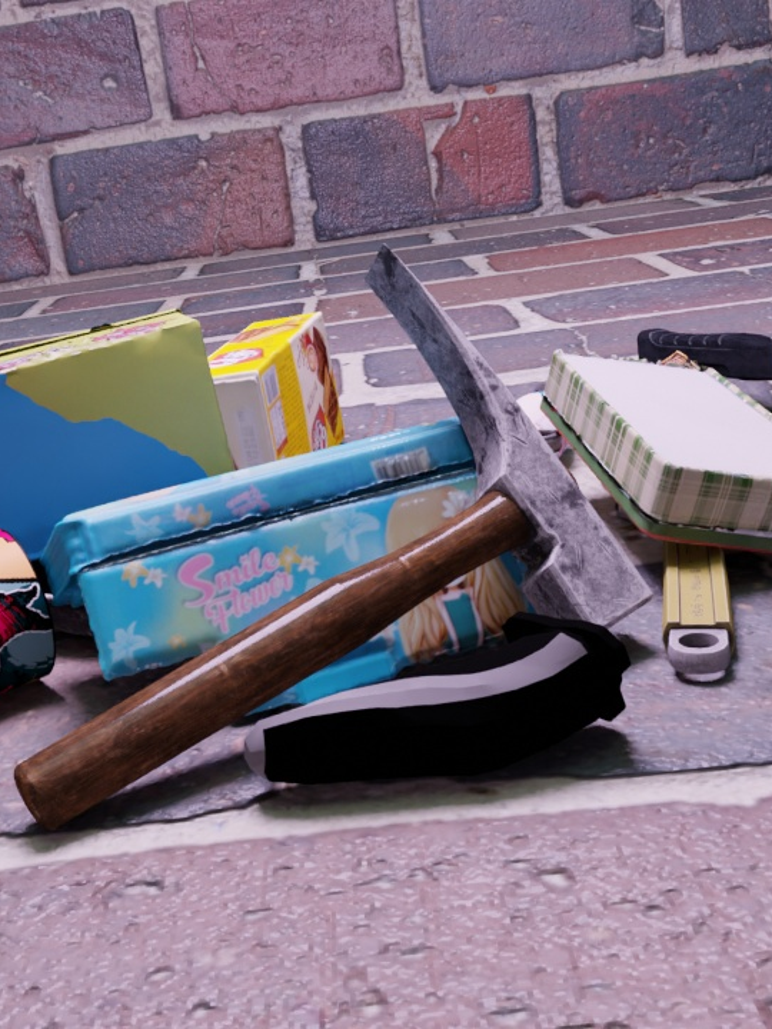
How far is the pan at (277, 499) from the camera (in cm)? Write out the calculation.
Edge pixels: (54, 605), (457, 422)
True size across the line of sight ~ 27.1 cm
Apparent size = sqrt((457 - 54)**2 + (605 - 422)**2) = 443 px
Focal length ~ 1310 px
Depth = focal length * true size / apparent size = 1310 * 27.1 / 443 = 80.1 cm
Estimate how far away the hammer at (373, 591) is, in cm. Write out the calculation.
Edge pixels: (20, 796), (526, 414)
True size across the line of sight ~ 28.9 cm
Apparent size = sqrt((526 - 20)**2 + (796 - 414)**2) = 634 px
Depth = focal length * true size / apparent size = 1310 * 28.9 / 634 = 59.7 cm
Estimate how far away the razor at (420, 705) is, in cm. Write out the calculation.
Edge pixels: (269, 780), (617, 639)
True size across the line of sight ~ 15.4 cm
Apparent size = sqrt((617 - 269)**2 + (780 - 639)**2) = 375 px
Depth = focal length * true size / apparent size = 1310 * 15.4 / 375 = 53.8 cm
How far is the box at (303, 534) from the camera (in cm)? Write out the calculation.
Edge pixels: (53, 603), (476, 497)
True size across the line of sight ~ 22.3 cm
Apparent size = sqrt((476 - 53)**2 + (603 - 497)**2) = 436 px
Depth = focal length * true size / apparent size = 1310 * 22.3 / 436 = 67.0 cm
